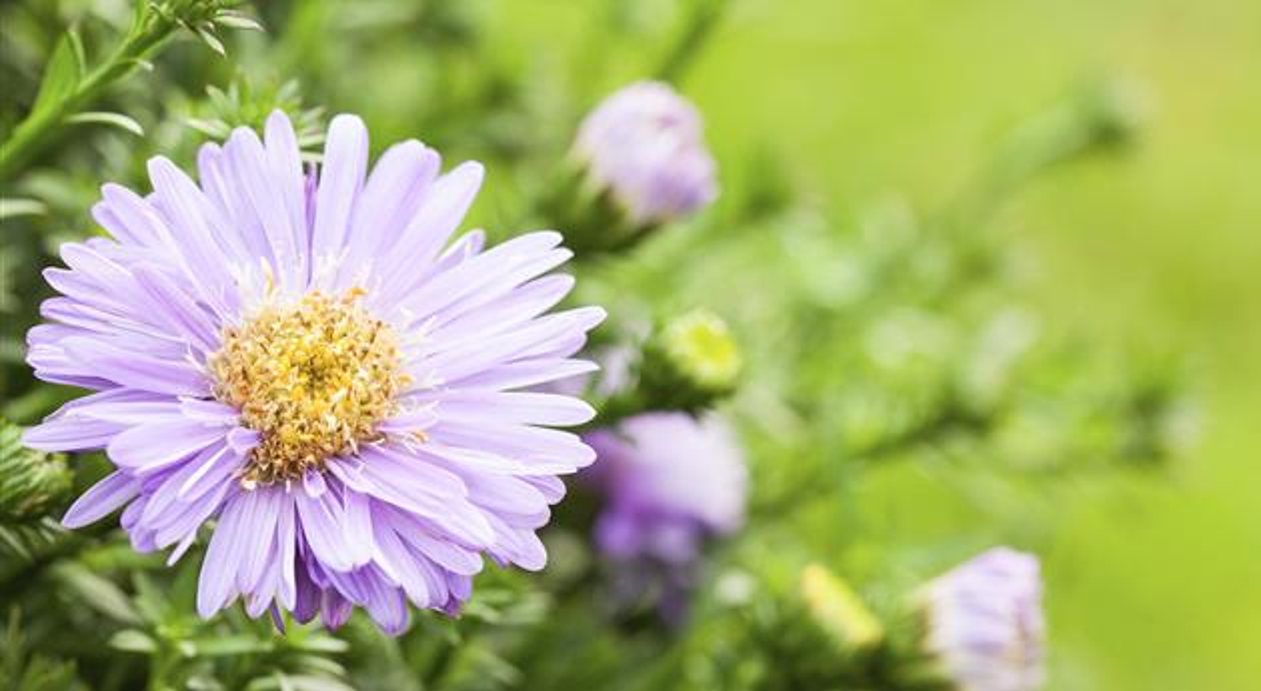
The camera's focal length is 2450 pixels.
**Question:** Please report the distance between the lens and the green flower bud @ column 691, row 363. I need it in centimeters.
**Answer:** 17.1 cm

**Question:** Tell me if the spot at column 781, row 309 is nearer to the camera than 40 cm. (yes/no)
**Answer:** Yes

**Question:** Which lies at a shorter distance from the camera: the purple flower bud @ column 667, row 485 or the flower disc floret?
**Answer:** The flower disc floret

**Question:** In this picture, how far from the camera is the spot at column 419, row 9, in centimeters?
**Answer:** 25.4 cm

**Question:** how about the purple aster flower @ column 315, row 377, is it farther than 38 cm from the camera
(yes/no)
**Answer:** No

**Question:** What's the depth to the spot at column 841, row 447, in centimeters?
**Answer:** 21.7 cm

